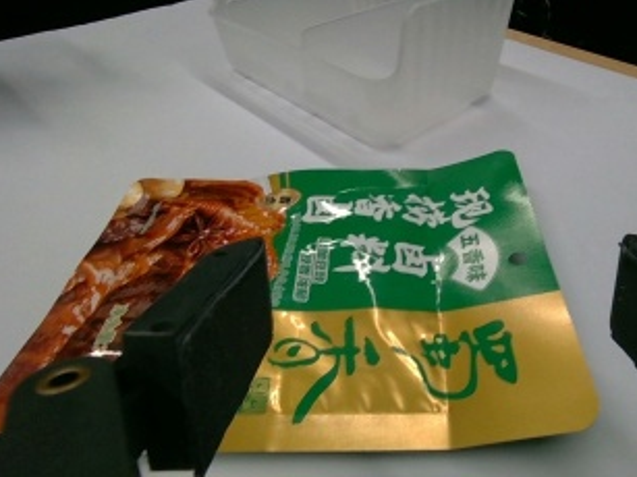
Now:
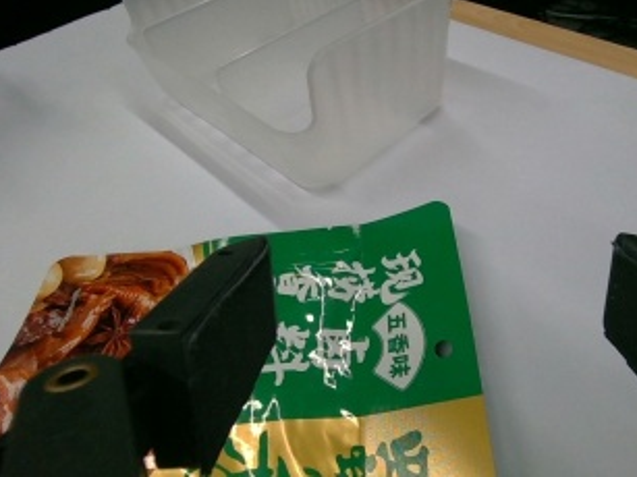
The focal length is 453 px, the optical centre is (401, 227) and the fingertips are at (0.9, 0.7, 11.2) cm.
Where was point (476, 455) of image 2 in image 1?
[558, 336]
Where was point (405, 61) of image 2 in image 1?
[471, 39]
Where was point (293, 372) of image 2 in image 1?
[375, 272]
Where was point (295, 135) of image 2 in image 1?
[376, 83]
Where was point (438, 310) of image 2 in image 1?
[510, 230]
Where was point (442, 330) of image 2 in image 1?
[515, 245]
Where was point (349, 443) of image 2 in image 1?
[432, 331]
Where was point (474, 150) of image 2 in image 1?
[523, 127]
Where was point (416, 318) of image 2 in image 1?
[488, 237]
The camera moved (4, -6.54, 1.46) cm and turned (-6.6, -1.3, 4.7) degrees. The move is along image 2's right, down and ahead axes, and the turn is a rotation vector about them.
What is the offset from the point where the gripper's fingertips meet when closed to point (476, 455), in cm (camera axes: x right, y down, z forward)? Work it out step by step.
Same point in image 1: (558, 336)
Lens distortion: small
Without the rotation = (558, 336) rotated by (6.6, 1.3, -4.7) degrees = (573, 269)
Shift in y = 269 - 455 = -186 px
Pixels from centre = 269 - 227 = 42 px
Depth = (focal length * move down - pixels from centre * move ahead) / shift = (453 * (-6.54) - 42 * 1.46) / (-186) = (-2962.62 - 61.32) / (-186) = -3023.94 / (-186) = 16.3 cm
Right of the camera = (x - centre x) * depth / focal length = (476 - 401) * 16.3 / 453 = 2.7 cm
Down from the camera = (y - centre y) * depth / focal length = (455 - 227) * 16.3 / 453 = 8.2 cm
From the fingertips = (right, down, depth) - fingertips = (2.7, 8.2, 16.3) - (0.9, 0.7, 11.2) = (1.8, 7.5, 5.1) cm
If I closed now, would that point be between the fingertips? no
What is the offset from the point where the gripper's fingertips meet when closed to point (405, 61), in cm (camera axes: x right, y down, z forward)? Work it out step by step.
Same point in image 1: (471, 39)
Lens distortion: small
Without the rotation = (471, 39) rotated by (6.6, 1.3, -4.7) degrees = (467, -32)
Shift in y = -32 - 61 = -93 px
Pixels from centre = -32 - 227 = -259 px
Depth = (focal length * move down - pixels from centre * move ahead) / shift = (453 * (-6.54) - (-259) * 1.46) / (-93) = (-2962.62 - (-378.14)) / (-93) = -2584.48 / (-93) = 27.8 cm
Right of the camera: about 0.2 cm
Down from the camera: about -10.3 cm
From the fingertips = (right, down, depth) - fingertips = (0.2, -10.3, 27.8) - (0.9, 0.7, 11.2) = (-0.7, -11.0, 16.6) cm
If I closed now, would that point be between the fingertips? no
